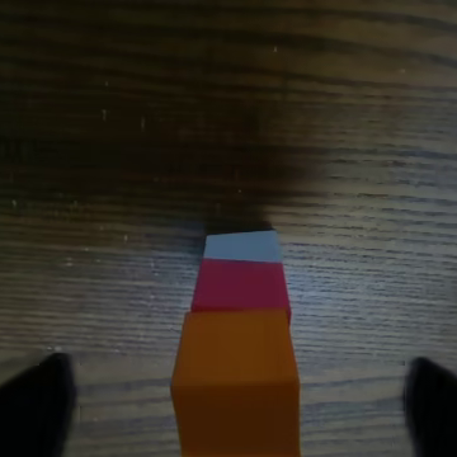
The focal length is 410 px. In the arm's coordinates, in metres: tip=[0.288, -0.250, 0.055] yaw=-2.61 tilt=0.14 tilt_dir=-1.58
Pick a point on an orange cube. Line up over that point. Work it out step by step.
Orange cube: pixel (232, 389)
Where the gripper would land: (234, 381)
Offset right in the image: about -0.001 m
Offset up in the image: about 0.010 m
Image right, in the arm's axes = (cos(yaw), sin(yaw)) = (cos(-2.61), sin(-2.61)) = (-0.862, -0.507)
Image up, in the arm's axes = (-sin(yaw), cos(yaw)) = (0.507, -0.862)
Move = offset right * image right + offset up * image up = -0.001 * (-0.862, -0.507) + 0.010 * (0.507, -0.862) = (0.006, -0.008) m
Goal = tip + move = (0.288, -0.250) + (0.006, -0.008) = (0.294, -0.258) m
Length of the move = sqrt(0.006^2 + (-0.008)^2) = 0.010 m
Lined up already (within 0.02 m)? 0.010 < 0.02, so yes
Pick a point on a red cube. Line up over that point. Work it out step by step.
Red cube: pixel (241, 286)
Where the gripper would land: (234, 381)
Offset right in the image: about 0.002 m
Offset up in the image: about 0.013 m
Image right, in the arm's axes = (cos(yaw), sin(yaw)) = (cos(-2.61), sin(-2.61)) = (-0.862, -0.507)
Image up, in the arm's axes = (-sin(yaw), cos(yaw)) = (0.507, -0.862)
Move = offset right * image right + offset up * image up = 0.002 * (-0.862, -0.507) + 0.013 * (0.507, -0.862) = (0.005, -0.012) m
Goal = tip + move = (0.288, -0.250) + (0.005, -0.012) = (0.293, -0.262) m
Length of the move = sqrt(0.005^2 + (-0.012)^2) = 0.013 m
Lined up already (within 0.02 m)? 0.013 < 0.02, so yes
